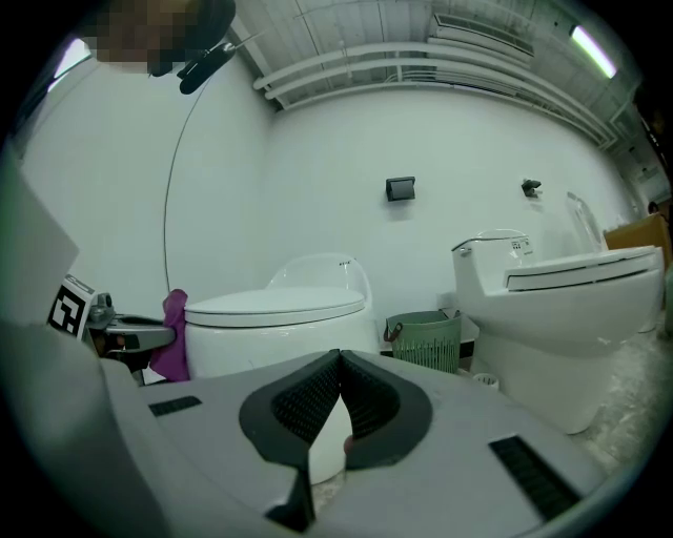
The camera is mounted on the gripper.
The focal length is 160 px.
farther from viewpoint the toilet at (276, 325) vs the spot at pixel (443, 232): the spot at pixel (443, 232)
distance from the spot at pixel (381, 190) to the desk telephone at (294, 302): not found
